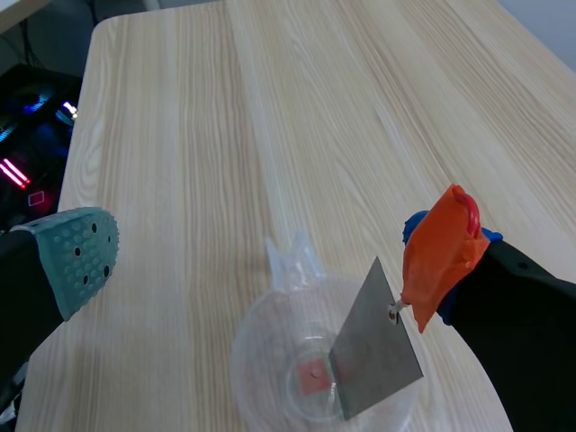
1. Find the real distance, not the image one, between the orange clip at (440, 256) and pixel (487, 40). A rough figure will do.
49 cm
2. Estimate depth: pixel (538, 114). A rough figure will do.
38 cm
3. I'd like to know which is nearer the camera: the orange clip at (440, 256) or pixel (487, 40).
the orange clip at (440, 256)
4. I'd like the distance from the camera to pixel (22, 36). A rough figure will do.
100 cm
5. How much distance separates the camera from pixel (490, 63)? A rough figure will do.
43 cm
